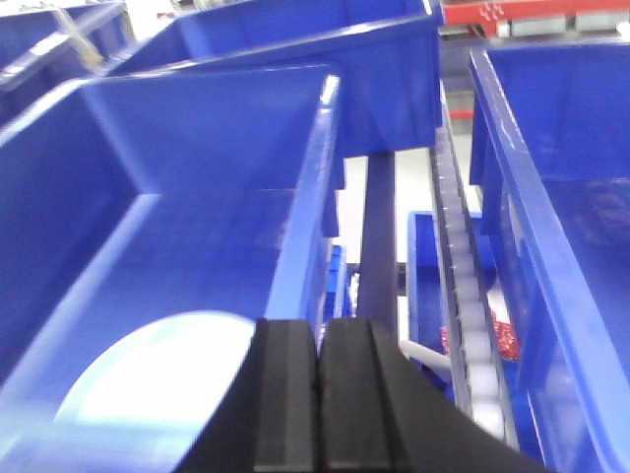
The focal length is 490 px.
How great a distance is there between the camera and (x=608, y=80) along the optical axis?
21.10 inches

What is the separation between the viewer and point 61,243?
586 mm

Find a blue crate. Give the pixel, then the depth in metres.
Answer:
(167, 207), 0.678 metres

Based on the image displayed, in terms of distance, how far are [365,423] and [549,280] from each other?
22.6 cm

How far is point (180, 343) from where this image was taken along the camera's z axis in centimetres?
44.5

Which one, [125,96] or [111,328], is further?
[125,96]

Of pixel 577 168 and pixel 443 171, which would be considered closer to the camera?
pixel 577 168

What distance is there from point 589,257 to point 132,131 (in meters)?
0.572

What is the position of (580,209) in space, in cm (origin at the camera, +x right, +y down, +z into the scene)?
(31.1, -1.2, 57.3)

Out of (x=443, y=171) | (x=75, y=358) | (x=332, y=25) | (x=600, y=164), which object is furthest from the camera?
(x=332, y=25)

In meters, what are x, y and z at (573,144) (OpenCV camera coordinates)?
(0.309, -0.090, 0.584)

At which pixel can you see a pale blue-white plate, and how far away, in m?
[157, 379], 0.421 m

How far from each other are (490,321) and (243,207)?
34.1 centimetres

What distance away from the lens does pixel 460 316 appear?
1.591 feet

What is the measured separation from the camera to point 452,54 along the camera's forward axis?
42.57 inches

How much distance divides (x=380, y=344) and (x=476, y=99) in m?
0.481

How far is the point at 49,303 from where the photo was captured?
0.538 m

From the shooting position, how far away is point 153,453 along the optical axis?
0.215 metres

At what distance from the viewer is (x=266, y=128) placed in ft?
2.049
